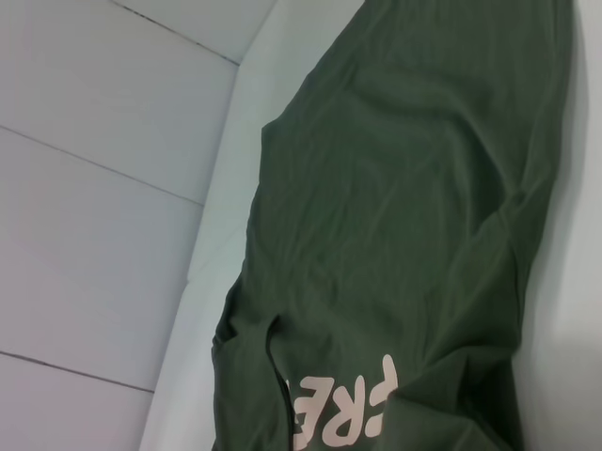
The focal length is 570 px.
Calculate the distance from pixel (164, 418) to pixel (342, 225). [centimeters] Around 50.8 cm
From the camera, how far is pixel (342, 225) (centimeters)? Around 51.1 cm
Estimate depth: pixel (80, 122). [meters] Around 1.118 m
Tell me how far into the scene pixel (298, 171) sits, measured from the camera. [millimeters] Around 679 mm
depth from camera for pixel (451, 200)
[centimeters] Around 37.1 cm
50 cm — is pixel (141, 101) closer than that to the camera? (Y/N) N
